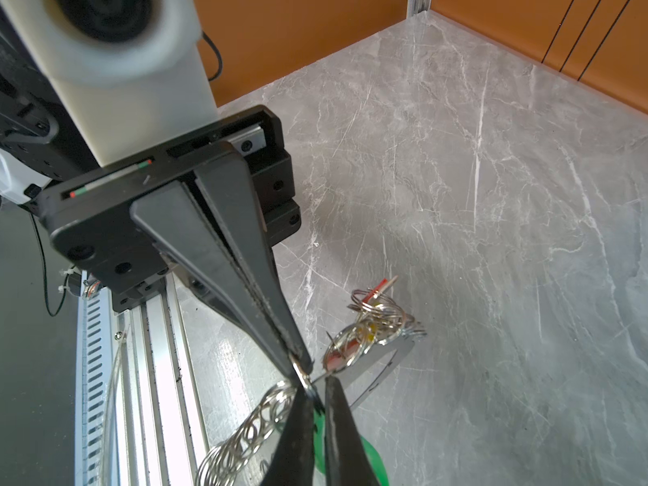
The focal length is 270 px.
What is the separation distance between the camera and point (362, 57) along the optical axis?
0.586 meters

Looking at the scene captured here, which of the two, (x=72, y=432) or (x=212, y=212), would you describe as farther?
(x=72, y=432)

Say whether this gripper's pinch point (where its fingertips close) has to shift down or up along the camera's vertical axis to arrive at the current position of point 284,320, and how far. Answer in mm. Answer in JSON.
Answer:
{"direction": "up", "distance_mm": 23}

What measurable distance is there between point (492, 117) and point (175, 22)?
512mm

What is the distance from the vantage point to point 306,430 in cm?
7.1

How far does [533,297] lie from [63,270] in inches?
25.33

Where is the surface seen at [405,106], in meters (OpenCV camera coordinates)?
(0.146, -0.233, 0.491)

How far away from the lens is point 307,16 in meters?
0.590

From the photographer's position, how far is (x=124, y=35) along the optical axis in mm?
67

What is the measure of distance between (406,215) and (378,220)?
0.039m

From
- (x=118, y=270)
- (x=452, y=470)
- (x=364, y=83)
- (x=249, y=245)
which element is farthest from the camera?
(x=364, y=83)

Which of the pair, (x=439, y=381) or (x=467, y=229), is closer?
(x=439, y=381)

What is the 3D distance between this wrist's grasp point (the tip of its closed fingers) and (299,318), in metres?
0.240

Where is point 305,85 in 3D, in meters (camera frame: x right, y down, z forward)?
(-0.040, -0.312, 0.566)

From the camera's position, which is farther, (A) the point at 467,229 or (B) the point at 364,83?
(B) the point at 364,83

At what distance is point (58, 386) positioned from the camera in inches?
13.02

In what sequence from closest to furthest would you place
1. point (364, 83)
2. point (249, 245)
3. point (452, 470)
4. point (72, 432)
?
1. point (249, 245)
2. point (452, 470)
3. point (72, 432)
4. point (364, 83)

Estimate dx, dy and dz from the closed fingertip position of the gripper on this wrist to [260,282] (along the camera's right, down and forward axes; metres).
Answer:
(-0.020, -0.035, 0.001)

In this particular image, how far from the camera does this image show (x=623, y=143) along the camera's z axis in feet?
1.277

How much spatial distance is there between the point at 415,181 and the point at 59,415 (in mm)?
527

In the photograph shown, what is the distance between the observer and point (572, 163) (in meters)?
0.385

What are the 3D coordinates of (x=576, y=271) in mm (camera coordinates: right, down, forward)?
(286, 29, 316)

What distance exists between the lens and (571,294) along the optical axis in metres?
0.305

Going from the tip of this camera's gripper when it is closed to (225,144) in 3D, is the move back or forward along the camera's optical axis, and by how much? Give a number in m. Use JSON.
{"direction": "forward", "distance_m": 0.020}

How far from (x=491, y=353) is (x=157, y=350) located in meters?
0.382

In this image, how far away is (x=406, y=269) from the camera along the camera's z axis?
1.126 feet

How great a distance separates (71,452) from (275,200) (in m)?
0.366
